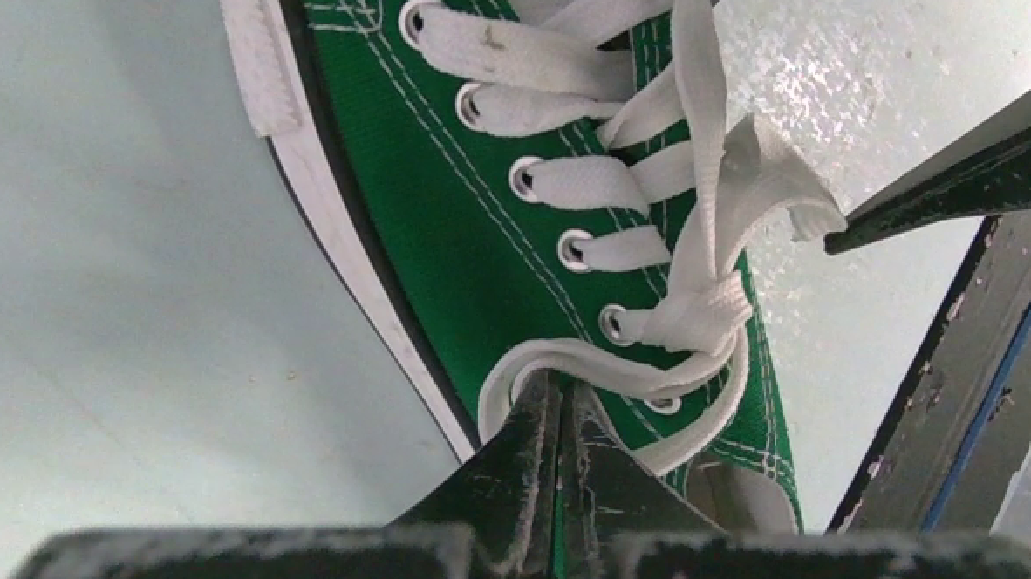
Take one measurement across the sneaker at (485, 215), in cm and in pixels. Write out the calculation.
Real span ≈ 9.0 cm
Edges: (352, 293), (724, 78)
Apparent span = √((724 - 352)² + (293 - 78)²) = 430 px
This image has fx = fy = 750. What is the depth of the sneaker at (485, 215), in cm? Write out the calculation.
Distance = focal length · real span / apparent span = 750 · 9.0 / 430 = 15.7 cm
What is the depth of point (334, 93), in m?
0.139
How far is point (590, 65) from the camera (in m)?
0.137
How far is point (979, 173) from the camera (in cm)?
13.9
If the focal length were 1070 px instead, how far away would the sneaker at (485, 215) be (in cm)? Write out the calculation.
Distance = focal length · real span / apparent span = 1070 · 9.0 / 430 = 22.4 cm
